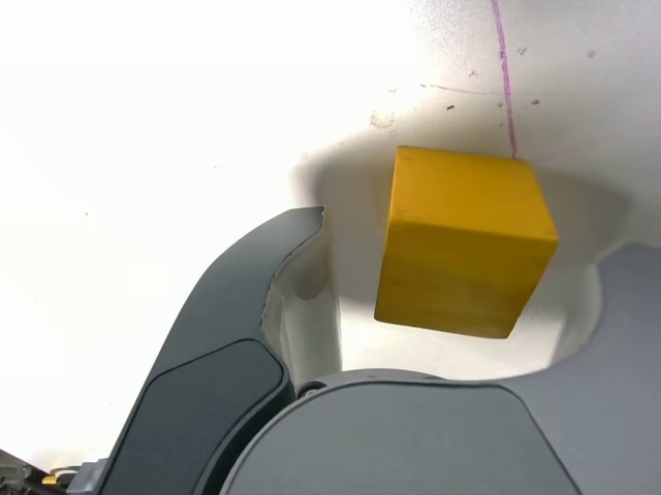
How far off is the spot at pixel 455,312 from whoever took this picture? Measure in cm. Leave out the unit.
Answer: 10.9
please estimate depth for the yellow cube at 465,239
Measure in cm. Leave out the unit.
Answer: 9.4
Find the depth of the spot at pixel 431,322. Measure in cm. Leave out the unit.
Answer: 11.3
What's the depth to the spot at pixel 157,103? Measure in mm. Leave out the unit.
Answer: 133
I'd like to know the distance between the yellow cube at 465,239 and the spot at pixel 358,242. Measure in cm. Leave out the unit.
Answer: 6.6
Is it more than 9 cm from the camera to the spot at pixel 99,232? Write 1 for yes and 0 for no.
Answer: 1
